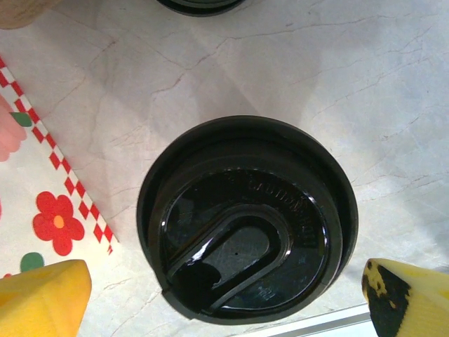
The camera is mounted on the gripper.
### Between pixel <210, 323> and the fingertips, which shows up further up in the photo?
The fingertips are further up in the photo.

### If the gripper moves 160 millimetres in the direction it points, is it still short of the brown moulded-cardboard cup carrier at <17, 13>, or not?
nope

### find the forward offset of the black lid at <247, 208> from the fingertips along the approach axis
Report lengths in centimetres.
Something like 0.8 centimetres.

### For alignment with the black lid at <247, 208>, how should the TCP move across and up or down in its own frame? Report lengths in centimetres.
Move 0.7 centimetres to the right and 2.1 centimetres up.

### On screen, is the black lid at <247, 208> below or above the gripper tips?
In the image, the black lid at <247, 208> is above the gripper tips.

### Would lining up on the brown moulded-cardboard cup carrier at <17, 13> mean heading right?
nope

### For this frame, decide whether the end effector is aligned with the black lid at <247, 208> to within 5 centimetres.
yep

